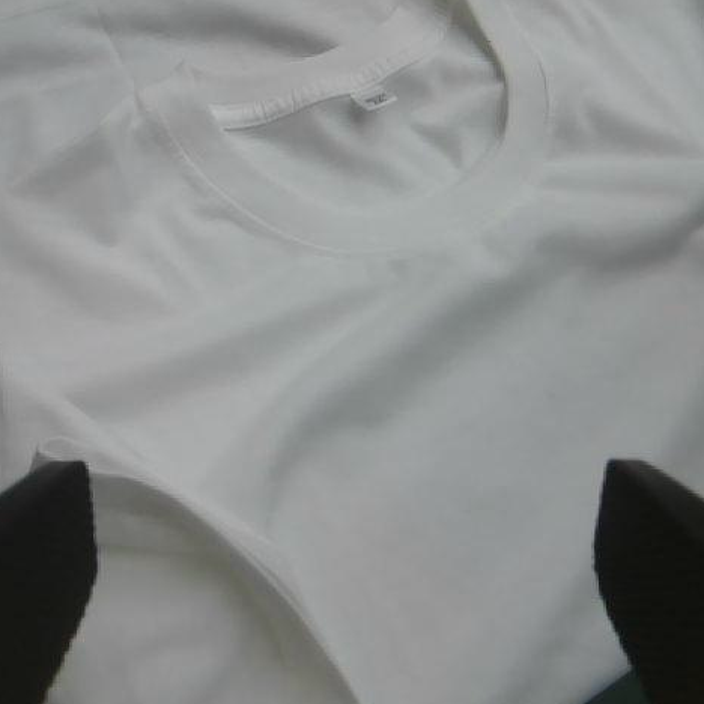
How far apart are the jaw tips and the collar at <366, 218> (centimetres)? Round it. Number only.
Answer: 21
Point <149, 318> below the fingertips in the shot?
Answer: no
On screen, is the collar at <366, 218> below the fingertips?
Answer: no
